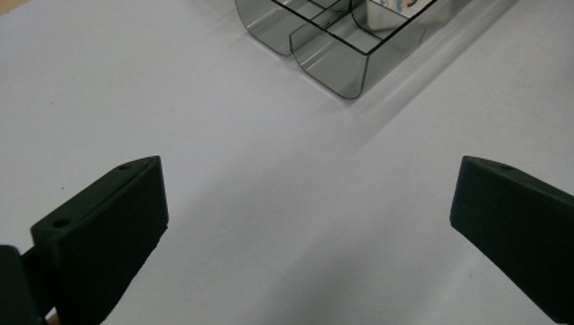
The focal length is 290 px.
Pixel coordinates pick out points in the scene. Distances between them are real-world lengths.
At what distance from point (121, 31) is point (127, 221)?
245 millimetres

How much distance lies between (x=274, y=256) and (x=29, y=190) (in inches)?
6.41

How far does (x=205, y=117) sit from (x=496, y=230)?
172mm

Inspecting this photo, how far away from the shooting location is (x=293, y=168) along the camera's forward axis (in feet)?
0.572

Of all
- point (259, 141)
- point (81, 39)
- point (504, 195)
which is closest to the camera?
point (504, 195)

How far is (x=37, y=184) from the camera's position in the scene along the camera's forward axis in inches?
7.30

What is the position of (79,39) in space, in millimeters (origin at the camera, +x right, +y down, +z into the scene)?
(-180, -106, 252)

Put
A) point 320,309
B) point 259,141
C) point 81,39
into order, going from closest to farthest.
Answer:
point 320,309 → point 259,141 → point 81,39

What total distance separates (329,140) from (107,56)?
0.197 metres

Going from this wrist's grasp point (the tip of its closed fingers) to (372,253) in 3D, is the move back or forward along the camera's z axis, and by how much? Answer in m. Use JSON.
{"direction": "forward", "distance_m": 0.036}

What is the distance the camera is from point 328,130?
0.606ft

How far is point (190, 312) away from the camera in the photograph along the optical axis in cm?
14.2

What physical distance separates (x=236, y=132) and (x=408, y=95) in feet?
0.376

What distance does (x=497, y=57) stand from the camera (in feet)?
0.656

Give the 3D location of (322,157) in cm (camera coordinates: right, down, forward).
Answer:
(2.1, -0.3, 17.6)

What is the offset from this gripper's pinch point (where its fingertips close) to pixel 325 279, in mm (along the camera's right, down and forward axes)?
(9, 55, 32)

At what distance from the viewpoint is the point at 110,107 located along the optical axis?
0.211 metres

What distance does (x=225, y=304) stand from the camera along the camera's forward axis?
14.3cm

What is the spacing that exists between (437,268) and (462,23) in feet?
0.601

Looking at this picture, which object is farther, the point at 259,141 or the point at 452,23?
the point at 452,23

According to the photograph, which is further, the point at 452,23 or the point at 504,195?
the point at 452,23

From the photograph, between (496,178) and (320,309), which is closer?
(496,178)

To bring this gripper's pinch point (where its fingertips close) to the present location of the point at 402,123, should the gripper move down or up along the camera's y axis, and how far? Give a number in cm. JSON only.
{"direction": "up", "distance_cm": 2.6}

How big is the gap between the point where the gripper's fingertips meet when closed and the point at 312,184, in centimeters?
5.8

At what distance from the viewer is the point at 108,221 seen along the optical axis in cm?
6.5

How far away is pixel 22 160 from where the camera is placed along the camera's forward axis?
19.6 cm

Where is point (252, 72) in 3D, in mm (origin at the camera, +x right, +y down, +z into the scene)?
(-25, -66, 214)
